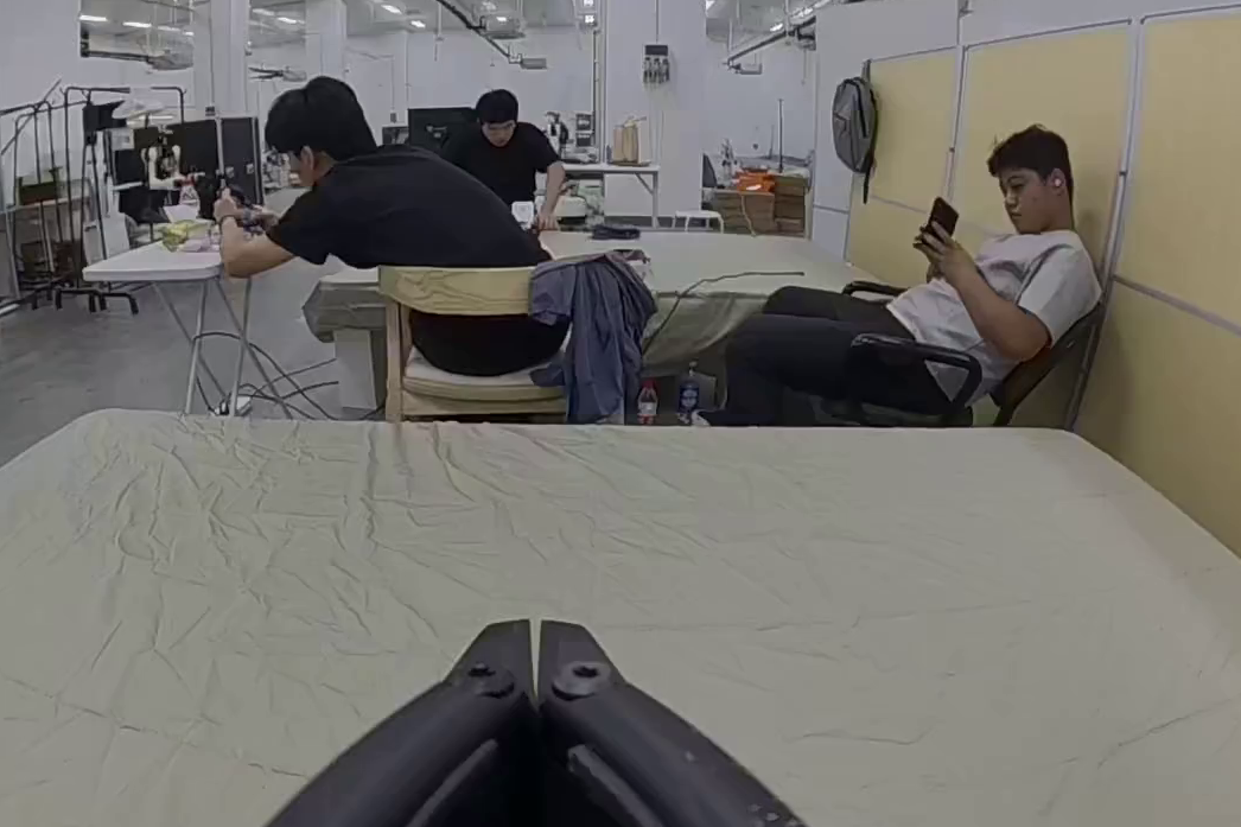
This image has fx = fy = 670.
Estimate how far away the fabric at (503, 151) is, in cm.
329.2
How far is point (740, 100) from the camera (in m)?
6.798
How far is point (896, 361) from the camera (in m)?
1.394
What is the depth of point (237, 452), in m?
1.032
